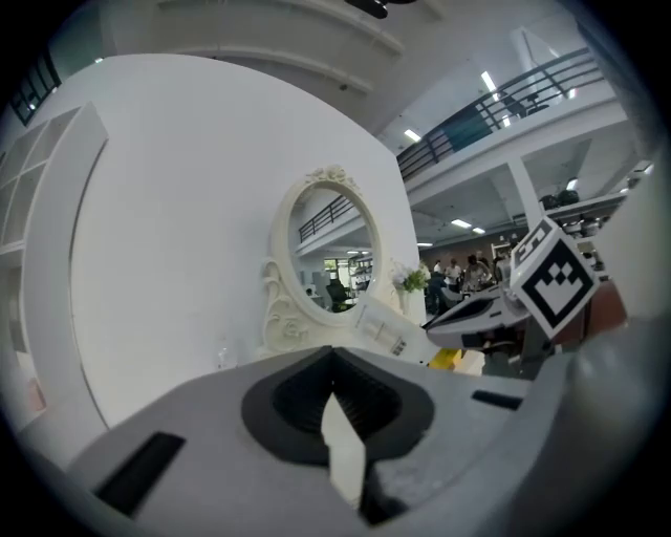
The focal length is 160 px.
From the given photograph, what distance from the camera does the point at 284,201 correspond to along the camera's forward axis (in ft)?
1.760

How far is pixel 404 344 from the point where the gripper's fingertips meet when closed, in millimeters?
150

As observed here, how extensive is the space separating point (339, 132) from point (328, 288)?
0.885 meters

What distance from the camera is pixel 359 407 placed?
7.4 centimetres

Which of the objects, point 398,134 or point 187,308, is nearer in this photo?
point 187,308

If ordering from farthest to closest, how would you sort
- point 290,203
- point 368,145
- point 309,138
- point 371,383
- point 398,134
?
point 398,134 → point 368,145 → point 309,138 → point 290,203 → point 371,383

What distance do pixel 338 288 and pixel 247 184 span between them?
53.6 cm

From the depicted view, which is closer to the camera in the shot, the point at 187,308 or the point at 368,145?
the point at 187,308

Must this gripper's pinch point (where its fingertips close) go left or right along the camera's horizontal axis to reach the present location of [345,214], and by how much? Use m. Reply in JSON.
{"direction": "right", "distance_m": 0.052}

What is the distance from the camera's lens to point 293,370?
7.2 cm

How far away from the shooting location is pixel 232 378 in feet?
0.191

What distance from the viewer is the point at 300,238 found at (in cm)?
61.2

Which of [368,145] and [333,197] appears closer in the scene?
[333,197]

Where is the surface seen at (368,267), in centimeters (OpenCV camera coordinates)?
(17.7, -0.2, 78.3)

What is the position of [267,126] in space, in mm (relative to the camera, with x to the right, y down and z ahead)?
(-281, -613, 517)

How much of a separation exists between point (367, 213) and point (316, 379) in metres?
0.789

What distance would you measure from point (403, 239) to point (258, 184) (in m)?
0.838

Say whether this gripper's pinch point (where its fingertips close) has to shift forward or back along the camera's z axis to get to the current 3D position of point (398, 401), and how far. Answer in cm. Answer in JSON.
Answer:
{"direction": "back", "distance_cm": 6.1}

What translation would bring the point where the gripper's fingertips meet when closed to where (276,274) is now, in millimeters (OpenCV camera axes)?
(-194, -34, 389)

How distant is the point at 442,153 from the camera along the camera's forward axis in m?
2.227

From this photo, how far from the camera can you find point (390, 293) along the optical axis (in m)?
0.777

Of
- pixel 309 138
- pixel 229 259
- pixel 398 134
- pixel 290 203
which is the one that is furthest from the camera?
pixel 398 134

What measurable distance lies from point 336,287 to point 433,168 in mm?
3105

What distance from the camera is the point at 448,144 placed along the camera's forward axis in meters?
2.096

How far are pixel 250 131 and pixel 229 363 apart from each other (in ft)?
2.661

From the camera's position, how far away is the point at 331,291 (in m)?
0.654

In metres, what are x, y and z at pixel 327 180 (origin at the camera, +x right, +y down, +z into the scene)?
(-0.024, -0.385, 0.644)
